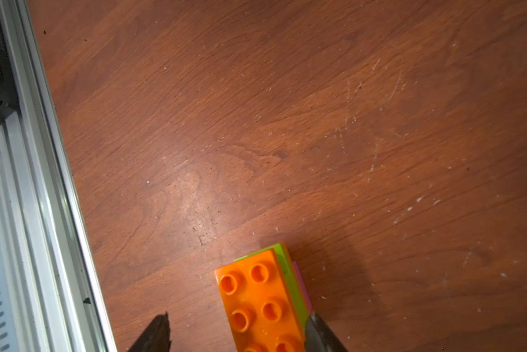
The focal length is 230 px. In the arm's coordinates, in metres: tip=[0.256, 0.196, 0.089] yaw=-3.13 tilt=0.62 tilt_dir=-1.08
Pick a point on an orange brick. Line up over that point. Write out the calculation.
Orange brick: pixel (268, 337)
Where the gripper would land: (247, 317)
Gap right in the picture ≈ 0.010 m
Gap up in the picture ≈ -0.007 m
Picture right, in the arm's axes = (cos(yaw), sin(yaw)) = (cos(-3.13), sin(-3.13)) = (-1.000, -0.012)
Picture up, in the arm's axes = (-sin(yaw), cos(yaw)) = (0.012, -1.000)
Move = gap right × picture right + gap up × picture up = 0.010 × (-1.000, -0.012) + (-0.007) × (0.012, -1.000) = (-0.010, 0.007) m
New position = tip + move = (0.256, 0.196) + (-0.010, 0.007) = (0.246, 0.203) m
Distance to move = √((-0.010)² + 0.007²) = 0.012 m
Lined up before moving (within 0.02 m)? 0.012 < 0.02, so yes
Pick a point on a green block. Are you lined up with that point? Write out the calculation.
Green block: pixel (299, 313)
Where the gripper would land: (247, 317)
Gap right in the picture ≈ 0.022 m
Gap up in the picture ≈ 0.002 m
Picture right, in the arm's axes = (cos(yaw), sin(yaw)) = (cos(-3.13), sin(-3.13)) = (-1.000, -0.012)
Picture up, in the arm's axes = (-sin(yaw), cos(yaw)) = (0.012, -1.000)
Move = gap right × picture right + gap up × picture up = 0.022 × (-1.000, -0.012) + 0.002 × (0.012, -1.000) = (-0.022, -0.002) m
New position = tip + move = (0.256, 0.196) + (-0.022, -0.002) = (0.234, 0.194) m
Distance to move = √((-0.022)² + (-0.002)²) = 0.022 m
Lined up (within 0.02 m)? 0.022 ≥ 0.02, so no
